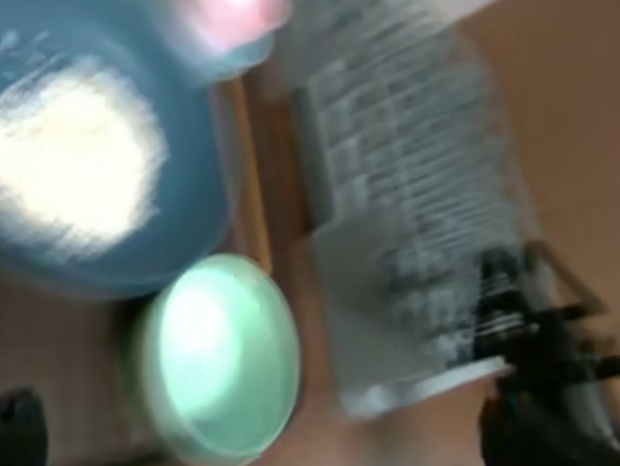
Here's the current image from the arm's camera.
The real-world distance between the mint bowl at <219, 357> and pixel <73, 10> is approximately 9.8 inches.
distance from pixel <522, 68> to pixel <258, 426> is roughly 35.1 inches
The depth of the mint bowl at <219, 357> is 14.3 inches.
